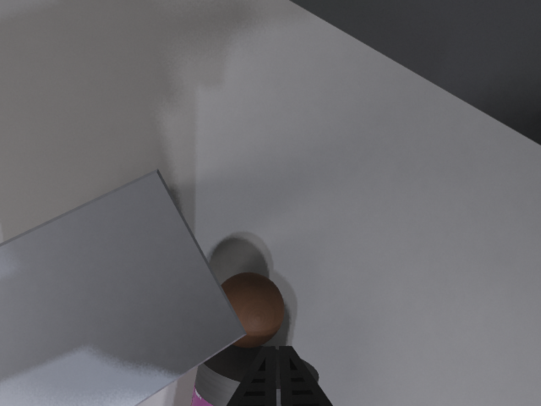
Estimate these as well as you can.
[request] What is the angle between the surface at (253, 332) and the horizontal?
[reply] 23 deg
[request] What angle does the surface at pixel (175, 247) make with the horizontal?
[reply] 0 deg
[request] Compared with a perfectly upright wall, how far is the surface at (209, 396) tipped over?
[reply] 29 deg
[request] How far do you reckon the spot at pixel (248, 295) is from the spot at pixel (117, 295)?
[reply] 4.5 in
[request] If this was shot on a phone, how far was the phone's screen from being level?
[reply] 18 deg
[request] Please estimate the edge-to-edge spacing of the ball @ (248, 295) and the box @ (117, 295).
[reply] 0.6 in
